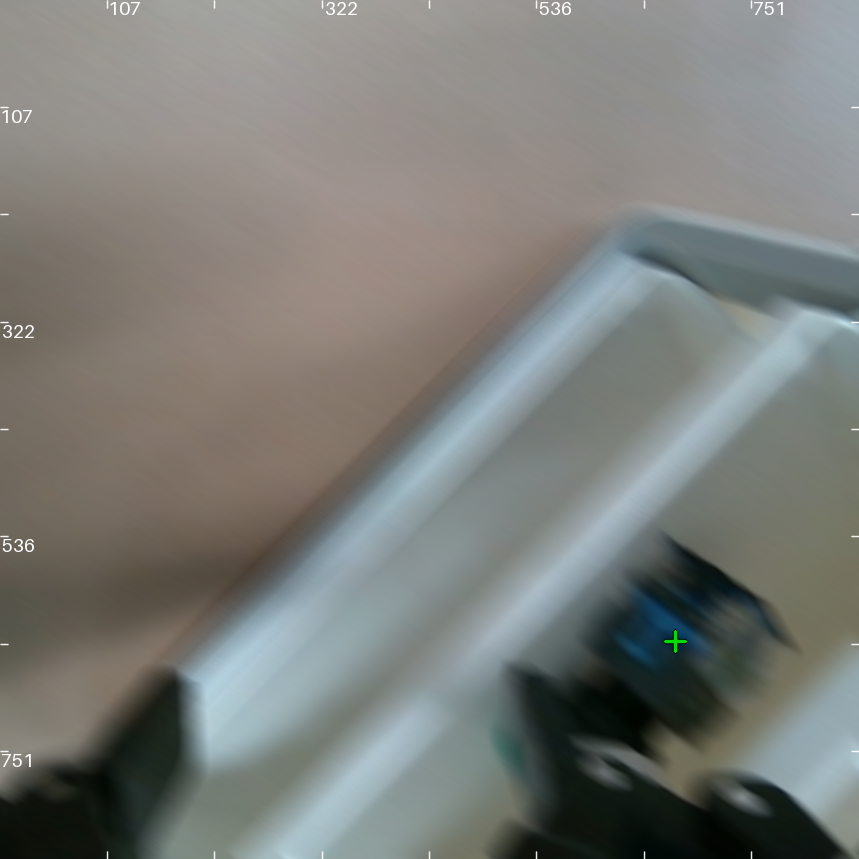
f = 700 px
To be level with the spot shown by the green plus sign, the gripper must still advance 0.010 m.
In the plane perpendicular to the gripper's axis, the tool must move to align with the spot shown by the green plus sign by 0.080 m to the right and 0.010 m up.
